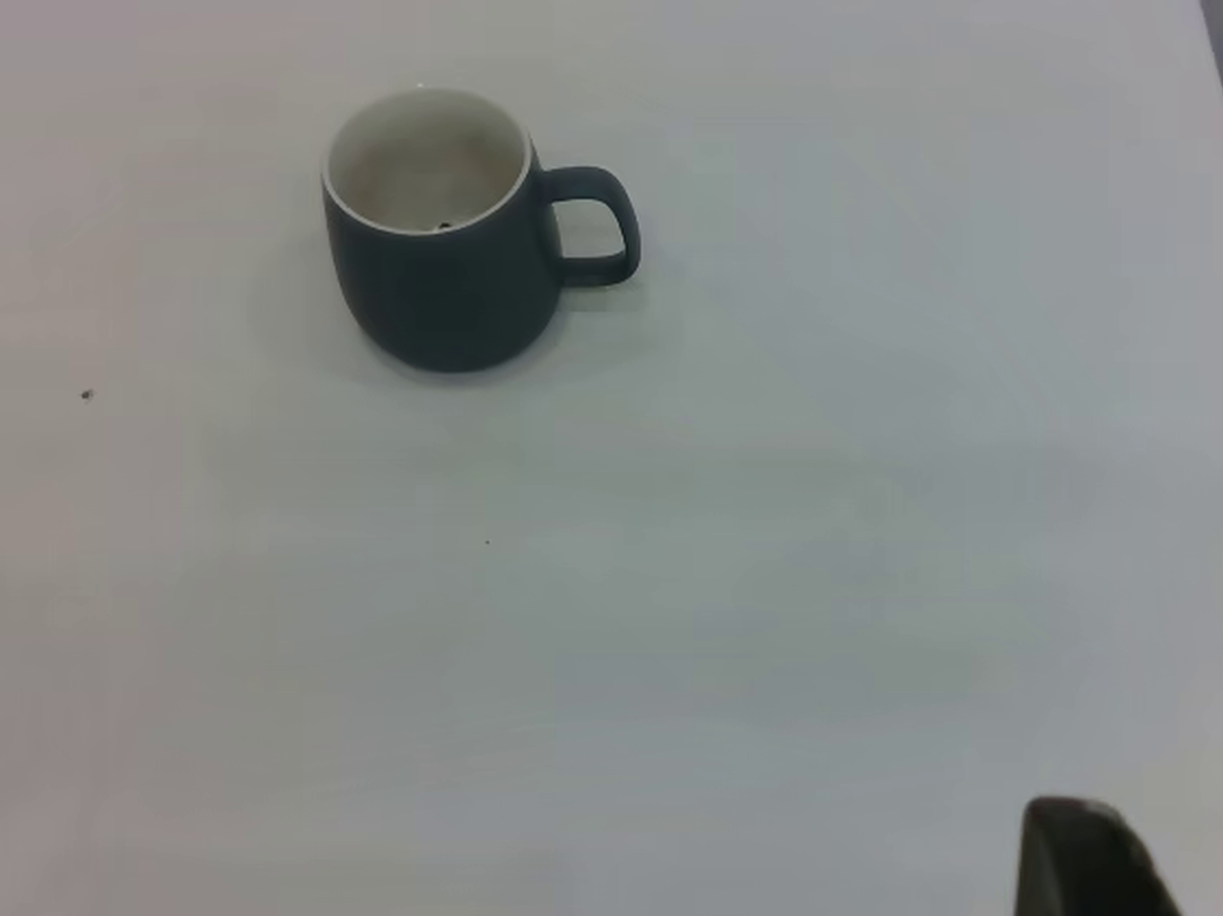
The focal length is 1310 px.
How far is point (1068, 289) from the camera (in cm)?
60.1
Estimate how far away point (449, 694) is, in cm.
50.0
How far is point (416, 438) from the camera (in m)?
0.56
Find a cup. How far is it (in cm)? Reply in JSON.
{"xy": [440, 195], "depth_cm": 56.2}
